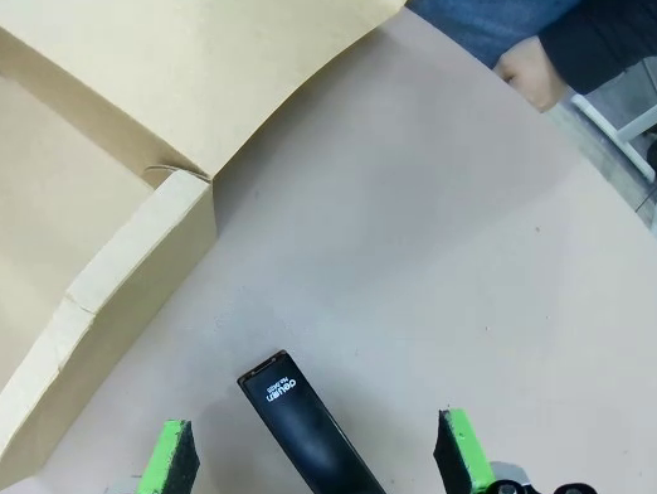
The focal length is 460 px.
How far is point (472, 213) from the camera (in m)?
0.286
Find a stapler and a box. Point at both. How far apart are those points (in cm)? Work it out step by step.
Stapler: pixel (320, 454), depth ≈ 21.1 cm
Box: pixel (57, 236), depth ≈ 25.1 cm
Gap in the image plane ≈ 19.4 cm
Depth gap = 25.1 - 21.1 = 4.0 cm
Straight-line distance = sqrt(gap in the image plane^2 + depth gap^2) = sqrt(19.4^2 + 4.0^2) = 19.8 cm
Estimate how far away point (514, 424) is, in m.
0.269
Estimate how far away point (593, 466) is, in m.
0.272
